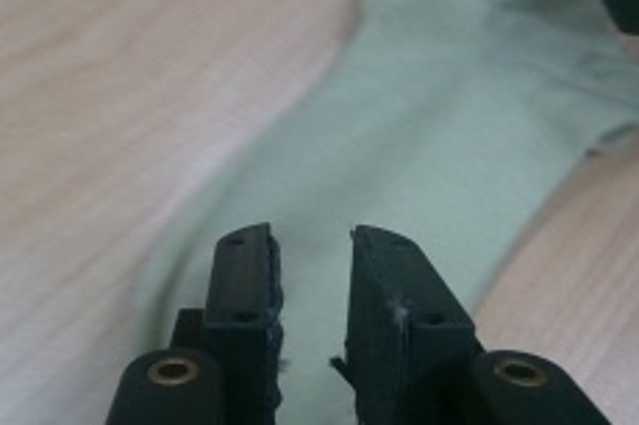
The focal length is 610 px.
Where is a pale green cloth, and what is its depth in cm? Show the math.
Position in the image: (482, 84)
Endpoints: (302, 104), (487, 284)
Apparent size = sqrt((487 - 302)^2 + (284 - 104)^2) = 258 px
Real size: about 7.7 cm
Distance = focal length * real size / apparent size = 610 * 7.7 / 258 = 18.2 cm
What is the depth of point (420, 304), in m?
0.08
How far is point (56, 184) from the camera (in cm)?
17.2
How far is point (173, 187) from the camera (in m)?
0.17
